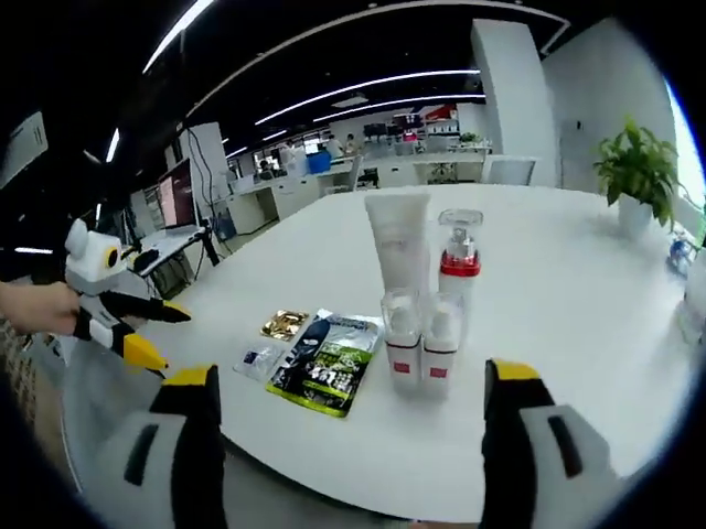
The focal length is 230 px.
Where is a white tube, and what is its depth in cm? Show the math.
Position in the image: (395, 215)
Opposite edges: (376, 246), (427, 246)
Span in the image = 427 - 376 = 51 px
Actual span ≈ 4.7 cm
Depth = focal length * actual span / span in the image = 230 * 4.7 / 51 = 21.2 cm
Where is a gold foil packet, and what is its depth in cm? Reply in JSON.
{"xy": [285, 324], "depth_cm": 36.3}
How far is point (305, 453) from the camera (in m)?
0.168
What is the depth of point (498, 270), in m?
0.362
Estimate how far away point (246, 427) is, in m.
0.199
